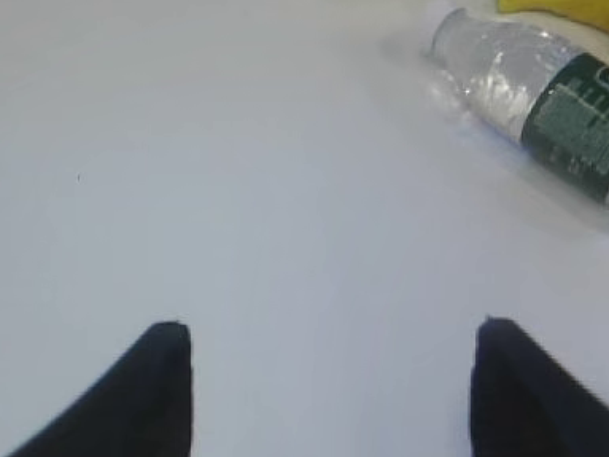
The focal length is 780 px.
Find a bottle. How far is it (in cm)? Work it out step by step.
Position in the image: (597, 126)
Edges: (532, 155), (591, 55)
Apparent size = √((591 − 532)² + (155 − 55)²) = 116 px
Physical size ≈ 5.9 cm
Distance from the camera = focal length × physical size / apparent size = 780 × 5.9 / 116 = 39.7 cm
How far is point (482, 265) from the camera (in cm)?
39.6
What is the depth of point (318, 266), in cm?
39.6
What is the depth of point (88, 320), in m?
0.38
